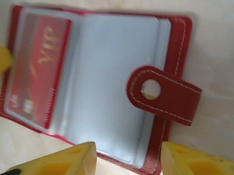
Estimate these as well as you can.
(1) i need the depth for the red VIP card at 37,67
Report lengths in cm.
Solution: About 14.7 cm.
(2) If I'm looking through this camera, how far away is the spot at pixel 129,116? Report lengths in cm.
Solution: About 11.6 cm.
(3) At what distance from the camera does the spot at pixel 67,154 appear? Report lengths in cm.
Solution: About 7.8 cm.
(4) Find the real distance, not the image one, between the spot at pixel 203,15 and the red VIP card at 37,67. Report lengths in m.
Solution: About 0.127 m.
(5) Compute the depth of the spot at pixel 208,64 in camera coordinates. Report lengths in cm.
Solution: About 10.2 cm.
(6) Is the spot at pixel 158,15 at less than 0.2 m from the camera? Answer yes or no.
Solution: Yes.
